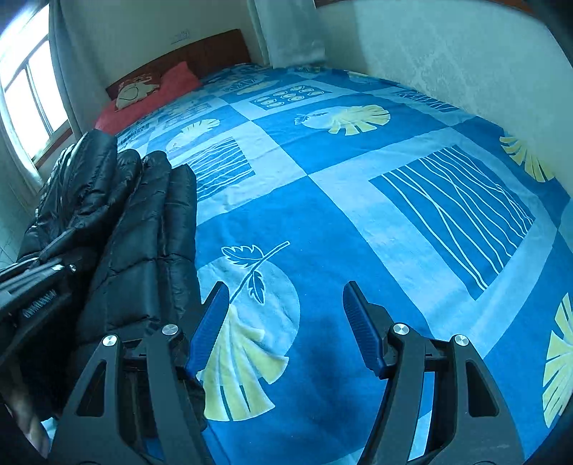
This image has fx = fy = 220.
The estimated depth of pixel (328, 395) from the camera is 9.8 centimeters.
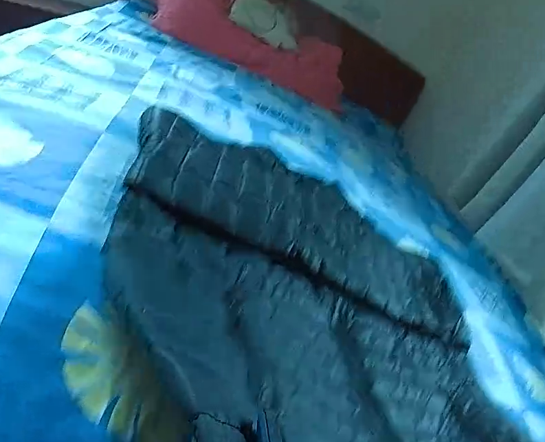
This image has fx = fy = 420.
The estimated depth of pixel (288, 11) from the camera is 164.7 centimeters.
